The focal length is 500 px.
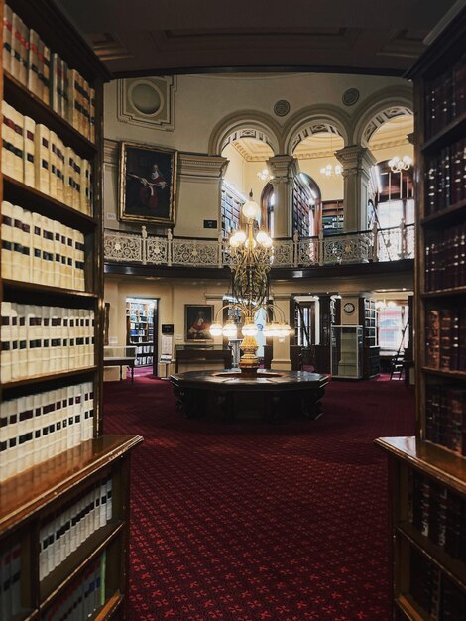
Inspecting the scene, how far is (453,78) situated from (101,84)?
1863 millimetres

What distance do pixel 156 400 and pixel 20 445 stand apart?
781cm

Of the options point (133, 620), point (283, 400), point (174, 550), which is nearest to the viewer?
point (133, 620)

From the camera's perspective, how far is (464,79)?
233 cm

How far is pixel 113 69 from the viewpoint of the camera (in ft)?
10.9

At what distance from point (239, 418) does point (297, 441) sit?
1.51m

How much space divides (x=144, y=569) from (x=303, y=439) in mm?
3582

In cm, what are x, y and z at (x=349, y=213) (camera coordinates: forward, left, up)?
(1421, -334, 278)

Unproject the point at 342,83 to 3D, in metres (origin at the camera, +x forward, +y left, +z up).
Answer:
(14.20, -3.14, 6.50)

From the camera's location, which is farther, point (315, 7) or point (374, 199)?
point (374, 199)

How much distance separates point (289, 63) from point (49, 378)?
2.54 meters

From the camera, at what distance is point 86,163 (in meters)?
2.63

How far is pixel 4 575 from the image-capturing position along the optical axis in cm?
164

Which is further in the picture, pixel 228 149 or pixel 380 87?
pixel 228 149

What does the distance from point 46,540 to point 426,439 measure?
1.88m

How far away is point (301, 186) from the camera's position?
1725 centimetres

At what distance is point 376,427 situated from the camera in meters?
7.09

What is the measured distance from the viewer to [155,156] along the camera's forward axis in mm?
14320

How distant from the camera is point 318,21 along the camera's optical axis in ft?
8.94

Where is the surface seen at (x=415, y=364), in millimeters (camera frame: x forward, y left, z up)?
(2707, -1000, -295)

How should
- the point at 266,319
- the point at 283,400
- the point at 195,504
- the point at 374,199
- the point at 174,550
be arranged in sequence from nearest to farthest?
1. the point at 174,550
2. the point at 195,504
3. the point at 283,400
4. the point at 266,319
5. the point at 374,199

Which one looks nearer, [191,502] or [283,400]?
[191,502]

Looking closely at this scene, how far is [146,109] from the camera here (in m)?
14.4
